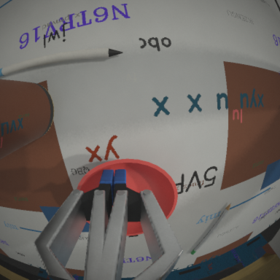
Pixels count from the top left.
[request] For this photo, is the pencil at <211, 229> or pixel <216, 140> closer to the camera?
[reply] Pixel <216, 140>.
[request] the depth at pixel <159, 61>?
[reply] Approximately 10.8 centimeters.
[request] When you look at this picture and think about how far things are from the camera, which would you say is nearer, pixel <236, 184> or pixel <98, 61>?
[reply] Pixel <98, 61>.
[request] How far do you reckon the pencil at <211, 229> is from pixel <236, 184>?
[reply] Approximately 8.1 centimeters.
[request] What's the depth of pixel <208, 107> in this frame?
[reply] Approximately 12.4 centimeters.
[request] Taking 20 centimeters as the threshold, is pixel <136, 74> beyond it from the camera?
[reply] No.
[request] How far are pixel <208, 107> and pixel <159, 61> from each other?
[reply] Approximately 6.1 centimeters.
